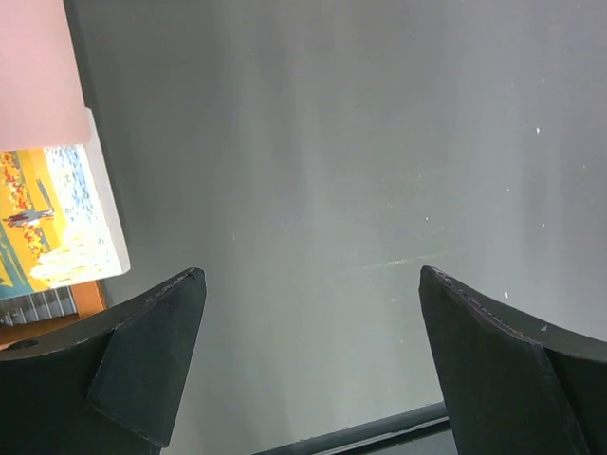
Which of the point at (100,409) and the yellow picture box located at (57,218) is at the greater distance from the camera?
(A) the point at (100,409)
(B) the yellow picture box located at (57,218)
=> B
Which of the point at (90,251) and the point at (328,62) is at the greater distance from the camera?
(A) the point at (328,62)
(B) the point at (90,251)
=> A
Which of the point at (459,322) and the point at (372,336) is at the greater distance from the camera?
(A) the point at (372,336)
(B) the point at (459,322)
=> A
Which of the point at (254,75) and the point at (339,409) is at the greater distance from the camera?
(A) the point at (339,409)
(B) the point at (254,75)
=> A
So how far is the yellow picture box located at (57,218) from the point at (100,409)?
(A) 4 inches
(B) 6 inches
(C) 9 inches
=> C
Please give distance of the point at (372,336) from the point at (339,409).
(A) 2 inches
(B) 4 inches
(C) 1 inch
(D) 8 inches
=> B
